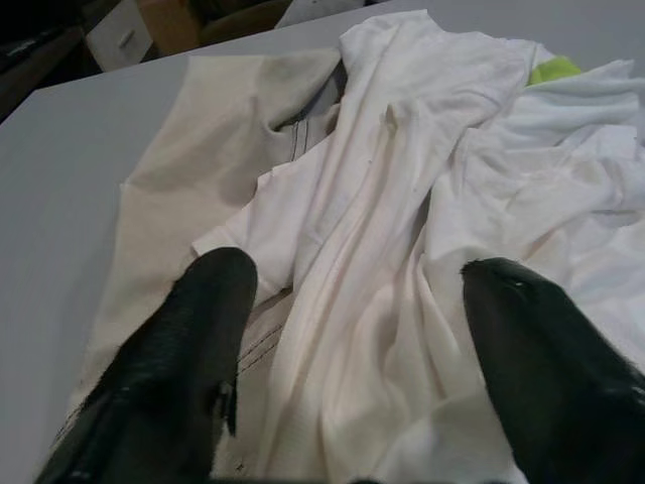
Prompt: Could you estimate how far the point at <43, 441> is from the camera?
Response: That's 186 mm.

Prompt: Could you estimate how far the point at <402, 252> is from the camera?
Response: That's 164 mm.

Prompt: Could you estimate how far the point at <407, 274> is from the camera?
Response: That's 154 mm.

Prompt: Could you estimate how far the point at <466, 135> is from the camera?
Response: That's 191 mm.

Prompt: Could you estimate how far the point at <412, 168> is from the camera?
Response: That's 190 mm.

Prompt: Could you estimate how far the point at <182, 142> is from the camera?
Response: That's 239 mm.

